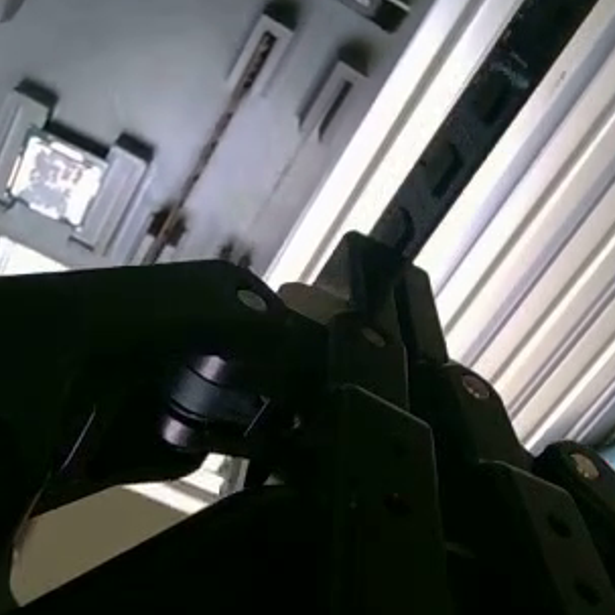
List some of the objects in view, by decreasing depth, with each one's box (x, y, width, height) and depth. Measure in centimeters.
grey plastic block: [73, 136, 77, 118], 35.8 cm
silver CPU chip: [8, 130, 100, 99], 35.8 cm
grey plastic block: [227, 8, 67, 85], 32.0 cm

